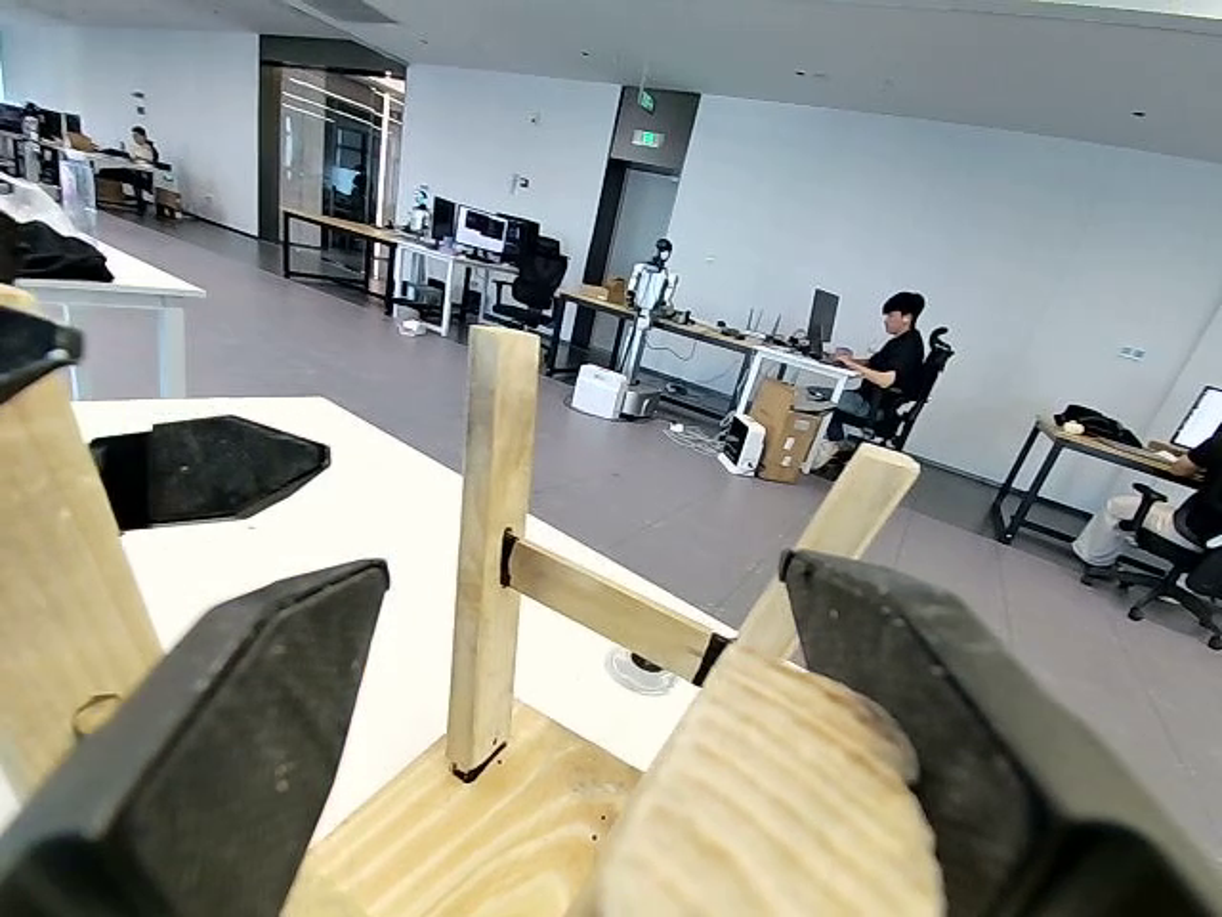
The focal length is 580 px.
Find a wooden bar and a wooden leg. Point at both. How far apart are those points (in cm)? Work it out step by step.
Wooden bar: at (631, 619), depth ≈ 21.9 cm
Wooden leg: at (489, 644), depth ≈ 25.3 cm
Offset in the image plane ≈ 6.2 cm
Depth offset = 25.3 − 21.9 = 3.4 cm
Total distance = √(offset in the image plane² + depth offset²) = √(6.2² + 3.4²) = 7.1 cm
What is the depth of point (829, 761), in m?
0.065
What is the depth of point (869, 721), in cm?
6.8
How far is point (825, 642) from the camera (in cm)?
8.4
